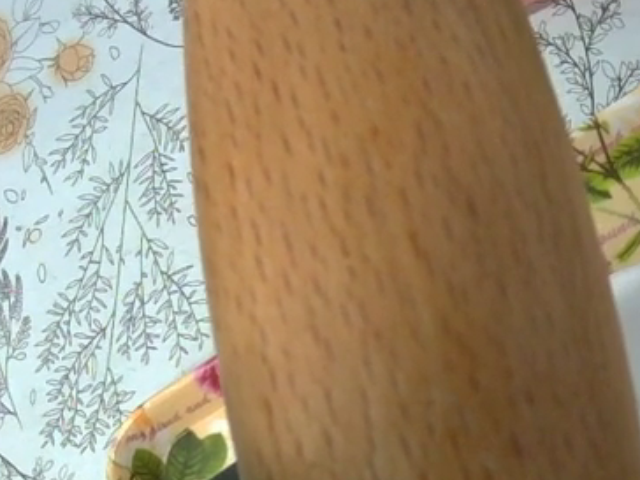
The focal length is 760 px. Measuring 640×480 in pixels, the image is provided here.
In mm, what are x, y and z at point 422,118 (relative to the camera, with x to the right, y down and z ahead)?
(9, -11, 68)

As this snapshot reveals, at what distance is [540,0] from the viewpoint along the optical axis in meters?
0.24

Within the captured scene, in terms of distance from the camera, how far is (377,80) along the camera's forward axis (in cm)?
7.0

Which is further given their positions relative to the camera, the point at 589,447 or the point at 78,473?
the point at 78,473

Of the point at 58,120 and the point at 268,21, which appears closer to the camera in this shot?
the point at 268,21

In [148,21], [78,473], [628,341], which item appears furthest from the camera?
[148,21]

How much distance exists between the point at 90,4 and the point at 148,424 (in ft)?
0.59

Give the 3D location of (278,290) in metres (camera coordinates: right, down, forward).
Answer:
(-0.003, 0.005, 0.067)

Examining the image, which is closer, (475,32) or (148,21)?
(475,32)

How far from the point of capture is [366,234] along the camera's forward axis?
65 millimetres

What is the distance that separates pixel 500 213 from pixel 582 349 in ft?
0.05

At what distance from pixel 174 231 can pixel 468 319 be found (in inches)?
8.96

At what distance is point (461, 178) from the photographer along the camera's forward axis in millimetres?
66

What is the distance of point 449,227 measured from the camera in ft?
0.21

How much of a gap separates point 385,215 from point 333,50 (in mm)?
17

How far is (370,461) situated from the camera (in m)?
0.06

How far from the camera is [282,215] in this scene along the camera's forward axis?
69 mm

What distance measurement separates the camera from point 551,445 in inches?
2.38

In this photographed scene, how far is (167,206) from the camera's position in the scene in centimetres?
28.6

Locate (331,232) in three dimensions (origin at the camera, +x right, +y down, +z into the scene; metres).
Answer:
(0.001, -0.001, 0.066)

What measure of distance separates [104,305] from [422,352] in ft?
0.79

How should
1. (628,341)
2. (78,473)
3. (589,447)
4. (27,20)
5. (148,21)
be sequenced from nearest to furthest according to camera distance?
(589,447) < (628,341) < (78,473) < (148,21) < (27,20)
